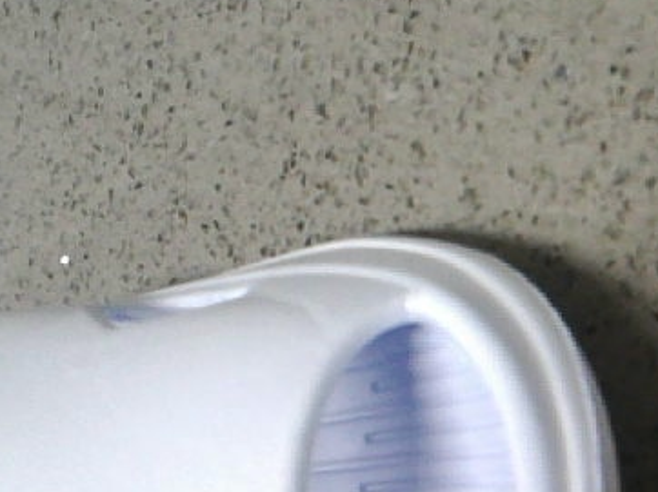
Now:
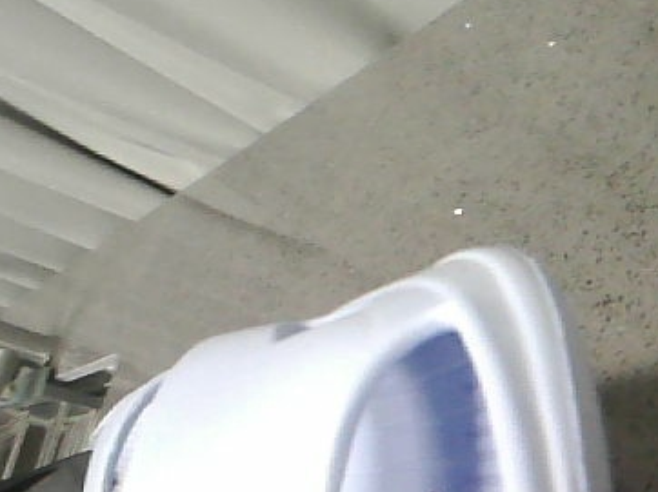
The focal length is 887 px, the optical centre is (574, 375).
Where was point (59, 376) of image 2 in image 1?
out of view
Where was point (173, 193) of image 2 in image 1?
out of view
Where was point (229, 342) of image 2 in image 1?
moved
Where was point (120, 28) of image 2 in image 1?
out of view
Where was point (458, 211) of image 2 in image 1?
out of view
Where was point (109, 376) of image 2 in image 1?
out of view
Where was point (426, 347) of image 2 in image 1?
moved
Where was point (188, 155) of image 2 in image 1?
out of view
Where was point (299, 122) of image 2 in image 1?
out of view
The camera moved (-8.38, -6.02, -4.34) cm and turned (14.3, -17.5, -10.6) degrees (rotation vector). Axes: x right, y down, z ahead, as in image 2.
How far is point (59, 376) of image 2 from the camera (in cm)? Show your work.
Match in image 1: out of view, so can't triangulate
Depth by eye ~ 104.2 cm
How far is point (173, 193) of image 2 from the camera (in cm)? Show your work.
Match in image 1: out of view, so can't triangulate
Depth by eye ~ 97.3 cm
